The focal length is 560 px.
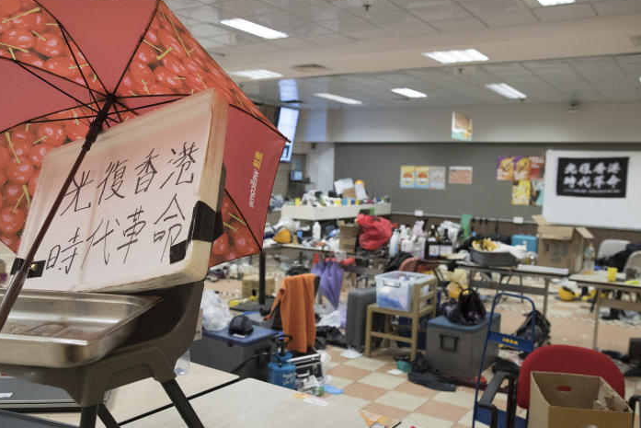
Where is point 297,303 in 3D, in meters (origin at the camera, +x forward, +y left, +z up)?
(4.13, 0.17, -0.66)

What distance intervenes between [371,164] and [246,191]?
1258 cm

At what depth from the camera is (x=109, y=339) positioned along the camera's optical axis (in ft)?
2.53

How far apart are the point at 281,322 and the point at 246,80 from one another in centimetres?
594

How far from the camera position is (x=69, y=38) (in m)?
1.04

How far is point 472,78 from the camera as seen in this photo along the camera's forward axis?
29.6 ft

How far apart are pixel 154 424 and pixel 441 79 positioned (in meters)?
8.56

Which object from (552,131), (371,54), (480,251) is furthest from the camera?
(552,131)

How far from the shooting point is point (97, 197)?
1035 mm

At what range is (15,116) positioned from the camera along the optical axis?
115cm

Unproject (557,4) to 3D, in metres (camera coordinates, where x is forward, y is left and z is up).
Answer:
(5.36, -2.17, 1.92)

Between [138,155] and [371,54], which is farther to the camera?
[371,54]

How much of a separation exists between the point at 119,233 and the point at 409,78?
8.72 metres

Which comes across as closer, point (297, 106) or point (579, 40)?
point (579, 40)

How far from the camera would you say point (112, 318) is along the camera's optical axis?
3.12 ft

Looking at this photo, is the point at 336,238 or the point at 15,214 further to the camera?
the point at 336,238

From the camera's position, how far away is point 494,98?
36.4ft

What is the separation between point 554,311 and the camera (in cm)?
741

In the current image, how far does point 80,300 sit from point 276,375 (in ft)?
9.21

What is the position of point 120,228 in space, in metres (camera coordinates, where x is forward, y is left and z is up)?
(0.94, 0.34, -0.03)

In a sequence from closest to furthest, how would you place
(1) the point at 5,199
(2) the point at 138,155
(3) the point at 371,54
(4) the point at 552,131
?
1. (2) the point at 138,155
2. (1) the point at 5,199
3. (3) the point at 371,54
4. (4) the point at 552,131

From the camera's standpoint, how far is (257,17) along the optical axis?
19.7ft

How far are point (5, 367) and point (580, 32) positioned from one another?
640cm
